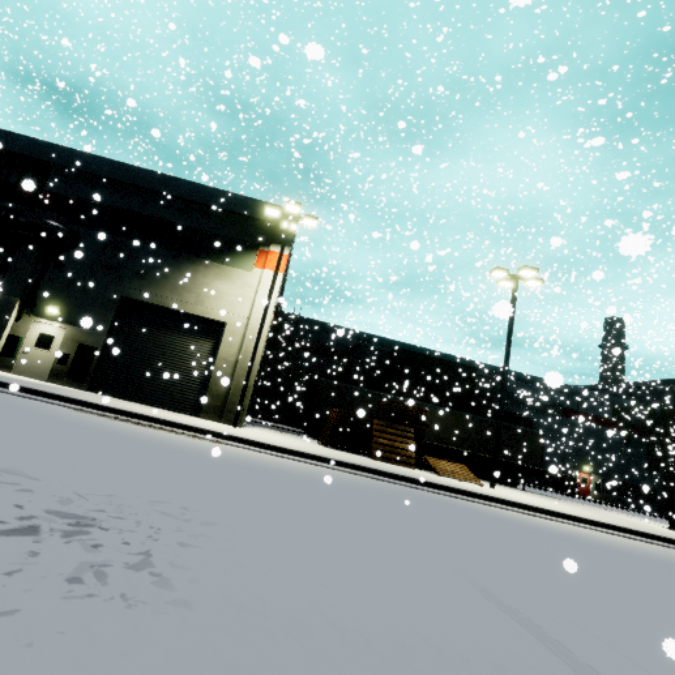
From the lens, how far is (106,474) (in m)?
5.03

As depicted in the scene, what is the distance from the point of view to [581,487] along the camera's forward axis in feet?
148

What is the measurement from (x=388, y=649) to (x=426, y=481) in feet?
37.7

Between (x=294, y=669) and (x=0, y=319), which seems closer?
(x=294, y=669)

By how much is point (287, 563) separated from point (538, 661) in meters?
1.88

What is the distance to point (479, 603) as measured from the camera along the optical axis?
3.88m

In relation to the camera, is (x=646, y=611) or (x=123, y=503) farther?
(x=646, y=611)

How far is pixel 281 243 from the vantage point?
2042 cm

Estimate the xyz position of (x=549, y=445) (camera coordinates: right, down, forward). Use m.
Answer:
(21.68, 11.08, 45.28)

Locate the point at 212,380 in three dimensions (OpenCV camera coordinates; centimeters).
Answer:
(-578, 195, 1895)

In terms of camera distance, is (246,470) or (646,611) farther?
(246,470)

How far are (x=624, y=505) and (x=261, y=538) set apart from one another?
175ft

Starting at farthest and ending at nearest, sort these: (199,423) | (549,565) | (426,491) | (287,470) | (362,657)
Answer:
1. (199,423)
2. (426,491)
3. (287,470)
4. (549,565)
5. (362,657)

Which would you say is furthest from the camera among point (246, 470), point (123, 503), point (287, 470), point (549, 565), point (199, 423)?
point (199, 423)

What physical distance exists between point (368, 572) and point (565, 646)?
1.54 meters

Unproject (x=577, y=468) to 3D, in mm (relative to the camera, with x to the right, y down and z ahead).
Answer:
(24552, 13318, 45431)

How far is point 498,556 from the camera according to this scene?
6.13 meters

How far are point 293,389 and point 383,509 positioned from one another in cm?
3419

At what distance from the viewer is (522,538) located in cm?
841

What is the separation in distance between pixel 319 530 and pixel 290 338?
123 feet

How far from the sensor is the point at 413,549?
5320 mm

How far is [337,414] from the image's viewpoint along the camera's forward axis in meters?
19.9

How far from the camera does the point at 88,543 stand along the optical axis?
9.65ft
